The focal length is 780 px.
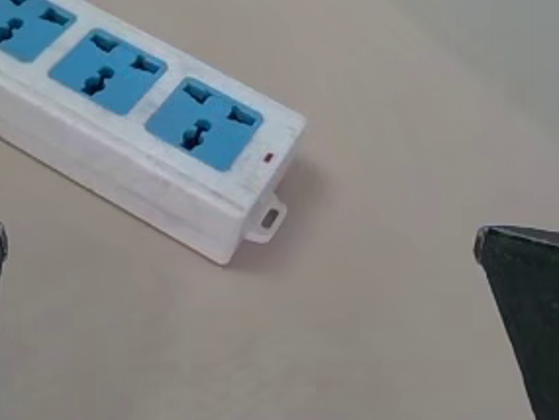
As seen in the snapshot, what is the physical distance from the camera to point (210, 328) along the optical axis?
0.884 ft

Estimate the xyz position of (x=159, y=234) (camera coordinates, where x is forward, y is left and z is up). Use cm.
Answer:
(28.4, 4.4, -0.9)

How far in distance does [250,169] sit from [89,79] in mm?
67

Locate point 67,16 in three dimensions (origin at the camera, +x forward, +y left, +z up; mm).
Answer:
(286, 81, 74)

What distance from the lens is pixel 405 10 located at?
0.419 meters

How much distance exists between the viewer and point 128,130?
0.265 m

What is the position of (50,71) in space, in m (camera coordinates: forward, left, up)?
(0.268, 0.082, 0.050)

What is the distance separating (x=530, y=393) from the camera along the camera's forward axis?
0.097 meters

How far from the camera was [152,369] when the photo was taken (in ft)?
0.833

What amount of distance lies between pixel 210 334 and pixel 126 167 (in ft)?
0.212

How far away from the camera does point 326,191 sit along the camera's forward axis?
32.2cm

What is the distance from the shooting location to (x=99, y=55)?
0.916 feet

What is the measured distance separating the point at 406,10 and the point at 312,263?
183 mm

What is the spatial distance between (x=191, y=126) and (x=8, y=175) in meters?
0.071

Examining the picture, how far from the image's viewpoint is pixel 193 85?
28.4 cm

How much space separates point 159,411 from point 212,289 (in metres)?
0.049

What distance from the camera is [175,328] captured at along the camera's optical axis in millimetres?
265

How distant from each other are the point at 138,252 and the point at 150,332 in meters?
0.031
